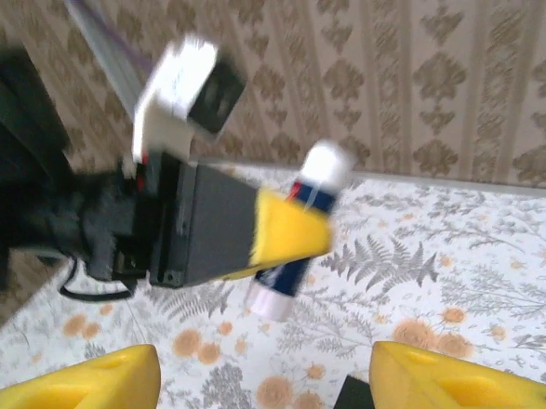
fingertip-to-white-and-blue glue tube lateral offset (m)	0.03 right
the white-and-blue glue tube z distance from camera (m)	0.18
